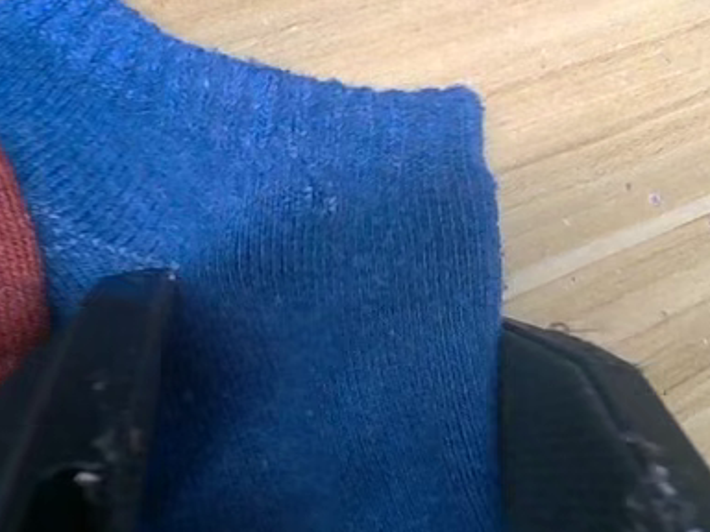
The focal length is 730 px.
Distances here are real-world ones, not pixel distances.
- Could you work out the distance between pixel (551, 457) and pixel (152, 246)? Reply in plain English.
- The 3D distance between pixel (551, 457) and pixel (152, 246) comes to 0.055 m.
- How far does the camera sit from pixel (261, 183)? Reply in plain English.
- From the lens, pixel (261, 183) is about 0.098 m away.
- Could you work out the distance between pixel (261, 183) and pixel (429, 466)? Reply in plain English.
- Measured in 3D, the distance from pixel (261, 183) to pixel (429, 466) is 0.043 m.
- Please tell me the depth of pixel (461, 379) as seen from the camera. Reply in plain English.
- The camera sees pixel (461, 379) at a depth of 0.094 m.
